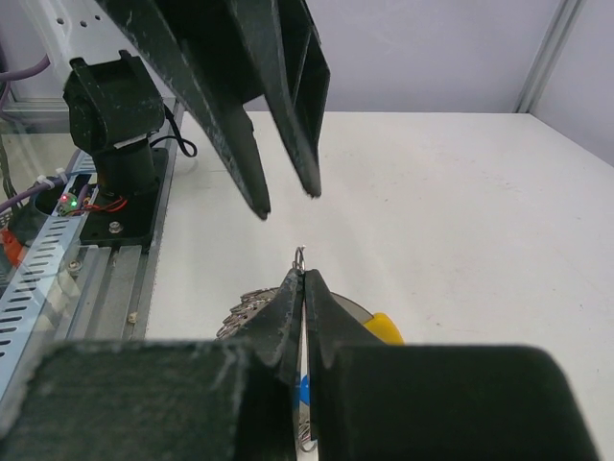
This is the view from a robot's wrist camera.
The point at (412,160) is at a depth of 57 cm.
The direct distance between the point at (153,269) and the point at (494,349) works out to 37 cm.
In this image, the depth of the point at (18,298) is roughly 33 cm.
